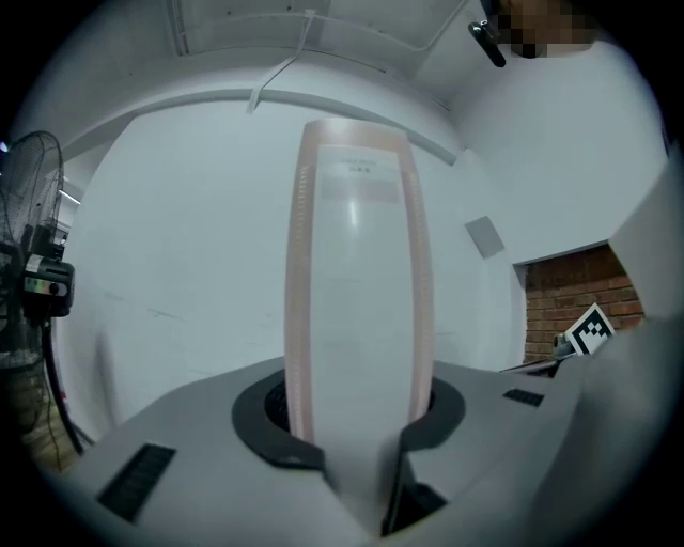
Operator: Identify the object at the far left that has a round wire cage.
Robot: It is an electric fan.
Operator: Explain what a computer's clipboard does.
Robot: It temporarily holds data that you copy or cut so that you can paste it somewhere else.
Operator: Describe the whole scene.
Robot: A wide fisheye view shows a tall, pale panel with pinkish edges standing upright in the middle, above a grey surface with black fittings. Behind it are white walls and a white ceiling with pipes or conduit running across it. A fan stands on the left, and on the right a black-and-white square marker sits in front of a recessed patch of wall.
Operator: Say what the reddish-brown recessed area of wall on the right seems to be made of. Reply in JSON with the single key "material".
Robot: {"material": "brick"}
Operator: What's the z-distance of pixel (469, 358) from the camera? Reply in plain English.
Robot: 604mm, roughly.
